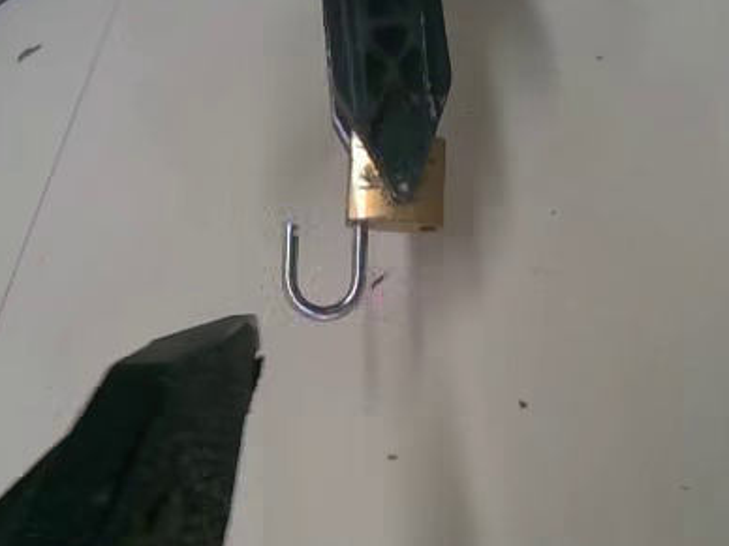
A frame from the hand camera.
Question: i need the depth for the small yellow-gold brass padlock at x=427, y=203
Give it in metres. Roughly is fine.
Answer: 0.17 metres

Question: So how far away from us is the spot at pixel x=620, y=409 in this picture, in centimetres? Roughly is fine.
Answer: 15 centimetres

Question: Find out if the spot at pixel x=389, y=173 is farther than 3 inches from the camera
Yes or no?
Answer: yes

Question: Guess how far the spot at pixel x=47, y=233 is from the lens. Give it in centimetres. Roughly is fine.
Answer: 36 centimetres

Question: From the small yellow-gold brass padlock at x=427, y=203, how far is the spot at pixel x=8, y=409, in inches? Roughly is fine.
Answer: 8 inches

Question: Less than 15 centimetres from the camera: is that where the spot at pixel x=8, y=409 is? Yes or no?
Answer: no

